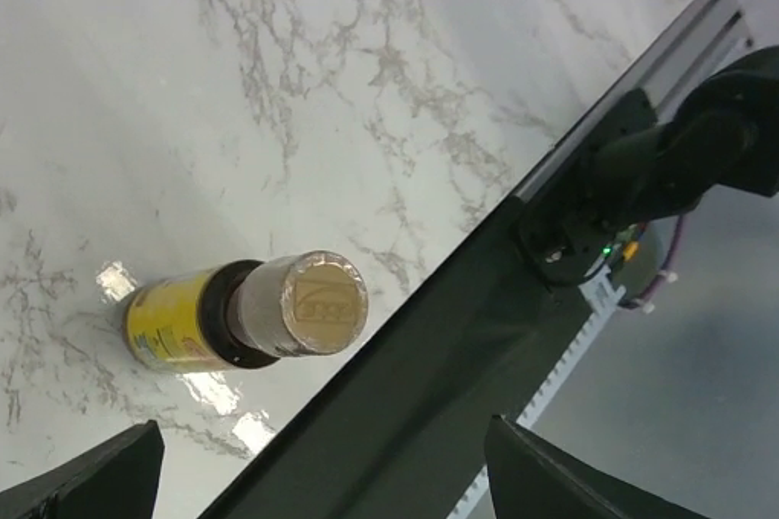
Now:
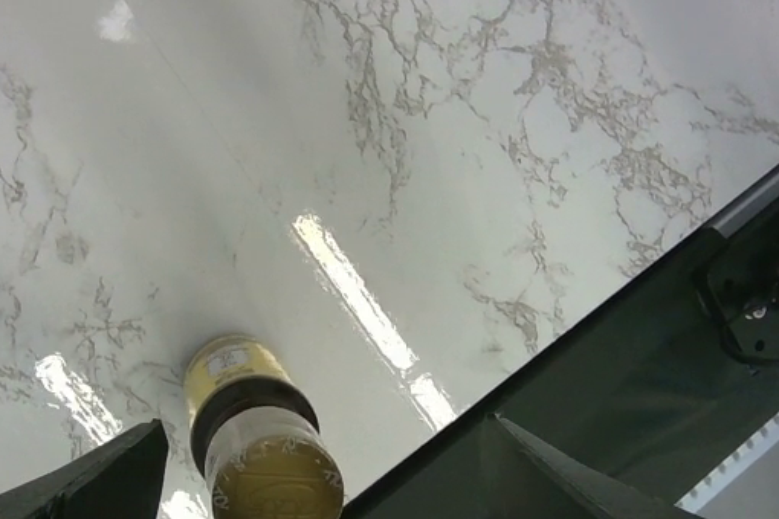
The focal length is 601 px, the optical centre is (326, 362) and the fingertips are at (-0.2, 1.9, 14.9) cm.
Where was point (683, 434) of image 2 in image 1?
[519, 355]
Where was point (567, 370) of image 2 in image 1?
[433, 308]
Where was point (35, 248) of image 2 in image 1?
out of view
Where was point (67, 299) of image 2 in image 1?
out of view
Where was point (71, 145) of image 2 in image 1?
out of view
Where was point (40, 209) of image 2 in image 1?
out of view
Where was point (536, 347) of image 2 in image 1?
[409, 289]
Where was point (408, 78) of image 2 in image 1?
[288, 66]
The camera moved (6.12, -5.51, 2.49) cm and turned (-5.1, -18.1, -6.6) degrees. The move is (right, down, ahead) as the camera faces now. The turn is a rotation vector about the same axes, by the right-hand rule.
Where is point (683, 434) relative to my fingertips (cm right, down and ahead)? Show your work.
Same point in image 1: (519, 355)
Lens distortion: small
With the camera's turn undone = (519, 355) rotated by (5.1, 18.1, 6.6) degrees = (765, 334)
Shift in y = 334 - 434 = -100 px
Pixels from centre = 334 - 362 = -28 px
Depth = (focal length * move down - pixels from centre * move ahead) / shift = (601 * (-5.51) - (-28) * 2.49) / (-100) = (-3311.51 - (-69.72)) / (-100) = -3241.79 / (-100) = 32.4 cm
Right of the camera ≈ 19.5 cm
Down from the camera ≈ 3.9 cm
Offset = (right, down, depth) - fingertips = (19.5, 3.9, 32.4) - (-0.2, 1.9, 14.9) = (19.7, 2.0, 17.5) cm
If I closed now, would that point be between the fingertips? no
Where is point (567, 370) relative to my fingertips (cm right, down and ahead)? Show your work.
Same point in image 1: (433, 308)
Lens distortion: small
With the camera's turn undone = (433, 308) rotated by (5.1, 18.1, 6.6) degrees = (661, 270)
Shift in y = 270 - 370 = -100 px
Pixels from centre = 270 - 362 = -92 px
Depth = (focal length * move down - pixels from centre * move ahead) / shift = (601 * (-5.51) - (-92) * 2.49) / (-100) = (-3311.51 - (-229.08)) / (-100) = -3082.43 / (-100) = 30.8 cm
Right of the camera = (x - centre x) * depth / focal length = (567 - 326) * 30.8 / 601 = 12.4 cm
Down from the camera = (y - centre y) * depth / focal length = (370 - 362) * 30.8 / 601 = 0.4 cm
Offset = (right, down, depth) - fingertips = (12.4, 0.4, 30.8) - (-0.2, 1.9, 14.9) = (12.6, -1.5, 15.9) cm
If I closed now, would that point be between the fingertips? no
